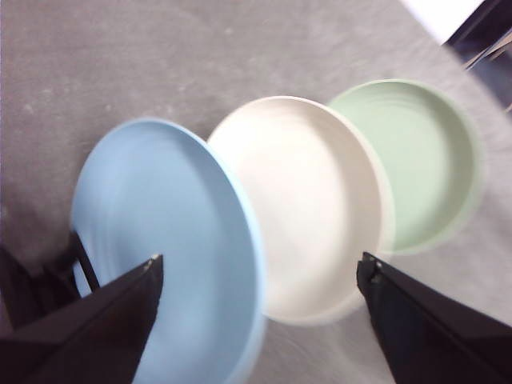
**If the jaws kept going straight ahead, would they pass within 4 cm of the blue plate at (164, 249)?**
Nope

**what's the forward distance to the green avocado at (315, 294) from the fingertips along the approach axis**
No green avocado in view

